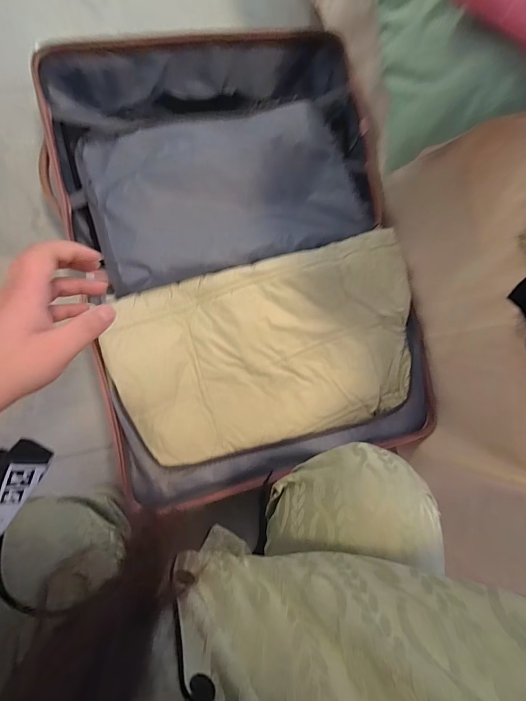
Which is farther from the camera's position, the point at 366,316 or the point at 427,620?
the point at 366,316

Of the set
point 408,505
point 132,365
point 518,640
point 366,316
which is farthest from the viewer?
point 366,316

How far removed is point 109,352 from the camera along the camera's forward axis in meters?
0.551

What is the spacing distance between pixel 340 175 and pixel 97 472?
0.777 meters

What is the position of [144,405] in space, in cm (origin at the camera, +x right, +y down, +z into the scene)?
(-21.4, 9.9, 57.8)

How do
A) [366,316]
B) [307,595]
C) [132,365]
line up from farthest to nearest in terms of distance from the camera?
1. [366,316]
2. [132,365]
3. [307,595]

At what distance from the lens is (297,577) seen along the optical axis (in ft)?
0.826

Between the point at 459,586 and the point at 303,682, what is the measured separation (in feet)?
0.413

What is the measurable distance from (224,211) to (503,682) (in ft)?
2.085

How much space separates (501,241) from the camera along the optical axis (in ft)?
1.426

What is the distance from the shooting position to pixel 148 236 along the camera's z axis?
0.560 m

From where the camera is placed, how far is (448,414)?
595mm

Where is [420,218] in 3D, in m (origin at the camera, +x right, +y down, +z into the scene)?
(0.280, -0.235, 0.570)

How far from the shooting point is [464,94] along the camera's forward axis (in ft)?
1.241

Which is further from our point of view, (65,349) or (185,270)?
(185,270)

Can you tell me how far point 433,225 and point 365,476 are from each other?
0.440 meters

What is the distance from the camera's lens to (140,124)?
24.39 inches

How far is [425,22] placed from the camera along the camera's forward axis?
39.7cm

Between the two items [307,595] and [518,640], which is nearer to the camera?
[518,640]

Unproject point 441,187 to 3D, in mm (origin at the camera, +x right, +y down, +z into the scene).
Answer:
(285, -261, 512)

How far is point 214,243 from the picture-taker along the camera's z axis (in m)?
0.582

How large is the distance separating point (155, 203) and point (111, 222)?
0.085 meters

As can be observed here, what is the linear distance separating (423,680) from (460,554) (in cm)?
51.7
